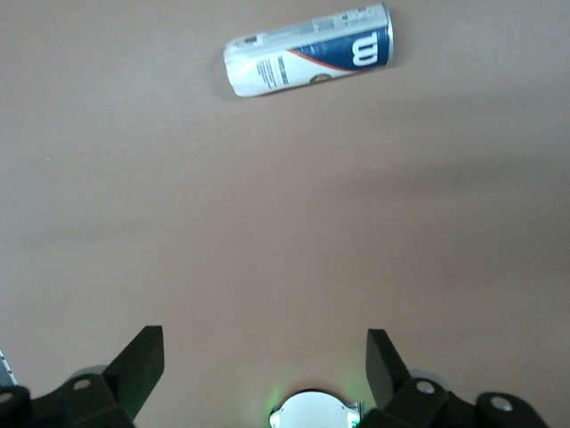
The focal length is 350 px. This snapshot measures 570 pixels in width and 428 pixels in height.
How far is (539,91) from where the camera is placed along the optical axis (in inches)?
19.17

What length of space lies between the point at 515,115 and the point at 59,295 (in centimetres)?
85.6

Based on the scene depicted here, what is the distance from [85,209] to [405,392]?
2.089 ft

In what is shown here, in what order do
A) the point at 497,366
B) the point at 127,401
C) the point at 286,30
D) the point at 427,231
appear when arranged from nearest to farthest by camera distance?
the point at 127,401, the point at 286,30, the point at 427,231, the point at 497,366

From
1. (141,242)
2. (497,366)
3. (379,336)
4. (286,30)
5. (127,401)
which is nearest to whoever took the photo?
(127,401)

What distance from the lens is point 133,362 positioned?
0.12m

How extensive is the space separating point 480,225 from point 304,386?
0.46 metres

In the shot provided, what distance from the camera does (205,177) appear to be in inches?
22.34

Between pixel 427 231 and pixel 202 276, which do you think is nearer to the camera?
pixel 427 231

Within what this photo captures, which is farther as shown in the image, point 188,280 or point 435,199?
point 188,280

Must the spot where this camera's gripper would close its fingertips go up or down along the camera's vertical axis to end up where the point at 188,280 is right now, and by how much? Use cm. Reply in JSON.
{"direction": "down", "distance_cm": 5.4}

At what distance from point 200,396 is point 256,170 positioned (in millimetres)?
514

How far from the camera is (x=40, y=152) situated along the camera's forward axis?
572 millimetres

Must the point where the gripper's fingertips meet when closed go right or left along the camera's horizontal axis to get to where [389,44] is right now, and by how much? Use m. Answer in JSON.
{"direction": "right", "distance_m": 0.135}

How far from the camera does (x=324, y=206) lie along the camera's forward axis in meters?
0.57

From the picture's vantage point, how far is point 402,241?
581 millimetres

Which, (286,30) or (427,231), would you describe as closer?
(286,30)

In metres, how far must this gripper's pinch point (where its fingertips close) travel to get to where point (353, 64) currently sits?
0.39

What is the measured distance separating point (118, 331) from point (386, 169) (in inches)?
23.78

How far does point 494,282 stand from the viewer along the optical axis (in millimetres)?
596

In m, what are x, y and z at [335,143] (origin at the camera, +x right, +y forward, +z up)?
(0.073, 0.533, 0.115)

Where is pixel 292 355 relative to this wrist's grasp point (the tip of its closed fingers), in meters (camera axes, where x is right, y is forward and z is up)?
(0.020, 0.519, -0.210)

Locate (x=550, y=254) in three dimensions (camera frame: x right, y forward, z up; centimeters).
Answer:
(43.9, 57.1, -6.1)

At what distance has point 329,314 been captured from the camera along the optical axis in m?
0.64

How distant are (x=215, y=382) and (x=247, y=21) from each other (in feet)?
2.21

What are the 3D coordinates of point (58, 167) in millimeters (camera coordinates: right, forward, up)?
(-388, 579, 86)

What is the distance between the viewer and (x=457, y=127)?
512 mm
